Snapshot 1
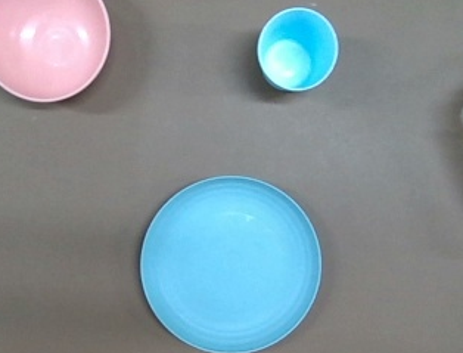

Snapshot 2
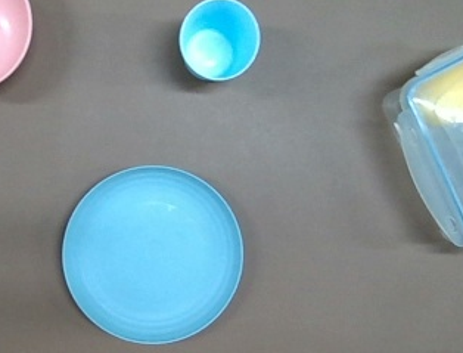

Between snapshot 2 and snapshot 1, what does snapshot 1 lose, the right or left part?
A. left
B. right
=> B
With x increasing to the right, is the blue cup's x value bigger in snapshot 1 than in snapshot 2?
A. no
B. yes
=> B
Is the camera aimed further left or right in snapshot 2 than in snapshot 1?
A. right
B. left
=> A
